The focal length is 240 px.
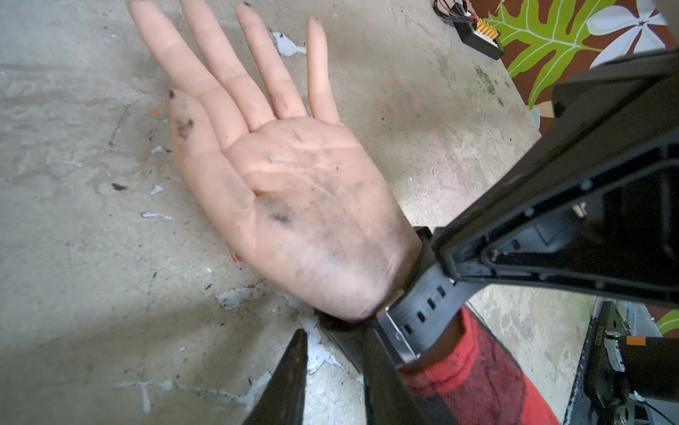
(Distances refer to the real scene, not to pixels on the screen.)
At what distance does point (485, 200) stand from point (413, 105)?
0.667ft

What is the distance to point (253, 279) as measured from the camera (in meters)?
0.124

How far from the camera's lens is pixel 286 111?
0.127 meters

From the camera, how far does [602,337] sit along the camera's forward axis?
1.026ft

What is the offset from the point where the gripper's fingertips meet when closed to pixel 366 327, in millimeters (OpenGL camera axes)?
(11, 6, 0)

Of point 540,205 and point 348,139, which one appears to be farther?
point 348,139

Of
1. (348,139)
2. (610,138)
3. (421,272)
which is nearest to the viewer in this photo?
(610,138)

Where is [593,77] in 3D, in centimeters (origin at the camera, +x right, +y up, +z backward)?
(10.3, 4.9, -9.6)

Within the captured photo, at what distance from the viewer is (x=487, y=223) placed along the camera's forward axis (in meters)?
0.084

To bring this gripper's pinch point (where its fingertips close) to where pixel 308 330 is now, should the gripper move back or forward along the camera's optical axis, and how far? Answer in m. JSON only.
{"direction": "forward", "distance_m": 0.035}

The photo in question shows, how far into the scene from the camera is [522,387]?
103 millimetres

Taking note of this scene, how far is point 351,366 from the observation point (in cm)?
13.7

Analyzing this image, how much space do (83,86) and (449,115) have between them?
329mm

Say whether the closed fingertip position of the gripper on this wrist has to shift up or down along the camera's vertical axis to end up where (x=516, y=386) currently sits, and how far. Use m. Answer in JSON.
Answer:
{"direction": "down", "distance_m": 0.020}

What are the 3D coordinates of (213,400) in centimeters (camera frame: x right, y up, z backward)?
(-5.3, -7.6, -10.1)

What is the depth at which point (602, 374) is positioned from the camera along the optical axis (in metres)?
0.278

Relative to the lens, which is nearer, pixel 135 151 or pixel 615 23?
pixel 135 151

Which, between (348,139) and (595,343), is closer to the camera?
(348,139)

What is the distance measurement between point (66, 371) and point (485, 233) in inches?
6.13

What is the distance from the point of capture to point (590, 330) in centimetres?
32.0

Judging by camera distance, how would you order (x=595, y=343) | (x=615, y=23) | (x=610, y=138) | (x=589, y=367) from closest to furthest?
(x=610, y=138), (x=589, y=367), (x=595, y=343), (x=615, y=23)

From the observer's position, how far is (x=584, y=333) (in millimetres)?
312

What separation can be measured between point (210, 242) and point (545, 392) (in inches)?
12.58

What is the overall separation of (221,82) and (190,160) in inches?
2.15

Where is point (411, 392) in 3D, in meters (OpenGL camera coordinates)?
(0.031, -0.071, -0.098)

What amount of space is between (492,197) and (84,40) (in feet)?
0.657

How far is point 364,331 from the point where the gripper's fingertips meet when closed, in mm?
12
